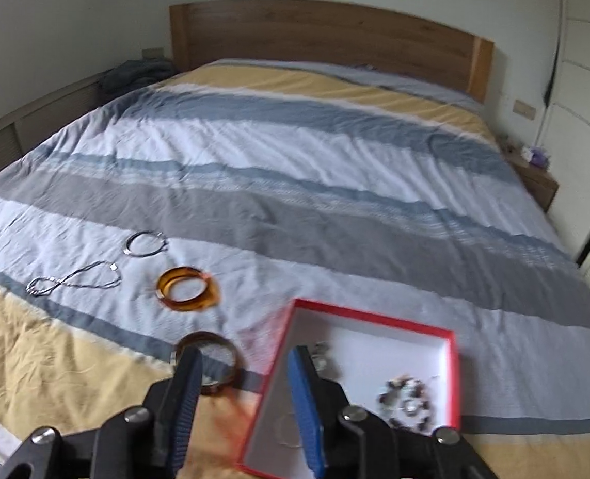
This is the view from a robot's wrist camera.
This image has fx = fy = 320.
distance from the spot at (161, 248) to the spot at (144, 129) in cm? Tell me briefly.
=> Best guess: 62.9 cm.
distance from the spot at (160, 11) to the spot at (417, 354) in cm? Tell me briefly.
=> Best guess: 216.9 cm.
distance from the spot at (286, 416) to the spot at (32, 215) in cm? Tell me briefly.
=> Best guess: 62.8 cm.
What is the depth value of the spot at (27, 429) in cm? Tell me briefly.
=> About 20.5 cm.
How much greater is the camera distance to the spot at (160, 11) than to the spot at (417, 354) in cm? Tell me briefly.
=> It's 113.0 cm deeper.
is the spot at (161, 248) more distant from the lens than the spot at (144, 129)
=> No.
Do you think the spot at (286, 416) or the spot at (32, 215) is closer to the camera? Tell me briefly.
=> Closer: the spot at (286, 416)
